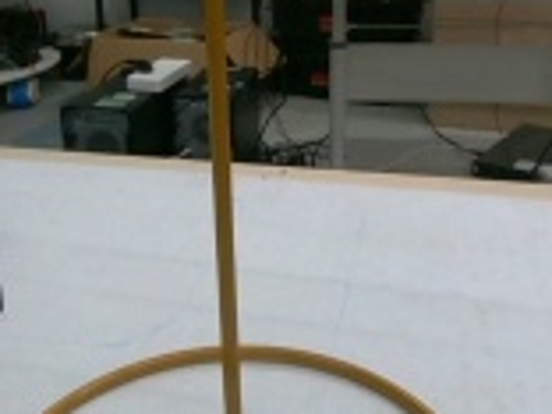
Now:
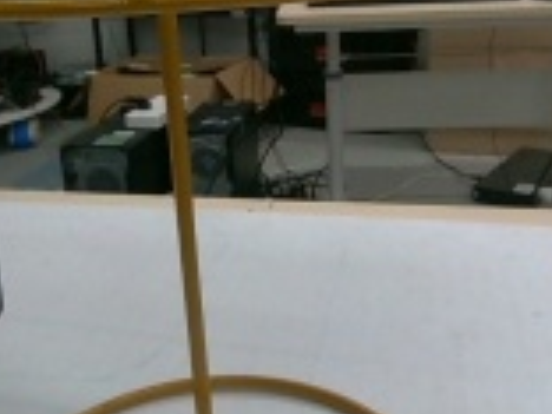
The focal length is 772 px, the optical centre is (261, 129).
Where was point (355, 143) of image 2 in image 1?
[357, 114]
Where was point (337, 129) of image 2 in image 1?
[340, 99]
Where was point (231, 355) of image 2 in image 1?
[249, 325]
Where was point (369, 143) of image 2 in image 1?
[371, 114]
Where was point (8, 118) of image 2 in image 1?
[7, 77]
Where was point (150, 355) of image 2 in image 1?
[163, 322]
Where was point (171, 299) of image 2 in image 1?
[184, 264]
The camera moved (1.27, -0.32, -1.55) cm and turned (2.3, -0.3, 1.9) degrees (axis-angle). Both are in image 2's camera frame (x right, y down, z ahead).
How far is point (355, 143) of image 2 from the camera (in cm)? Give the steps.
Match in image 1: (357, 114)
Lens distortion: small
Without the rotation = (357, 114) rotated by (-2.3, 0.3, -1.9) degrees = (361, 142)
Disparity in x = 361 - 355 = 6 px, too small to triangulate
Depth ≈ 286.7 cm
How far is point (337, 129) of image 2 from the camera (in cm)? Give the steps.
Match in image 1: (340, 99)
Lens distortion: small
Without the rotation = (340, 99) rotated by (-2.3, 0.3, -1.9) degrees = (343, 127)
Disparity in x = 343 - 337 = 6 px, too small to triangulate
Depth ≈ 192.2 cm
